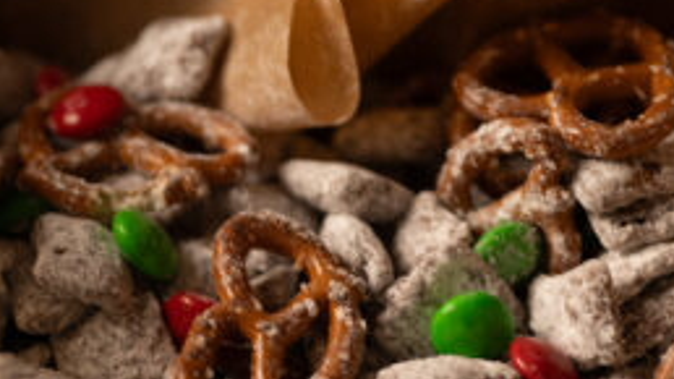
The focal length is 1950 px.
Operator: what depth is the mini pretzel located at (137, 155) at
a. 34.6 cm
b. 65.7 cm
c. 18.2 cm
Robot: a.
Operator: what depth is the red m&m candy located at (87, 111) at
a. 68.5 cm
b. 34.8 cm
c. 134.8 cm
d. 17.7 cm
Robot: b.
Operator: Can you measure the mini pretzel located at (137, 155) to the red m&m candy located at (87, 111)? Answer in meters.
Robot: 0.012 m
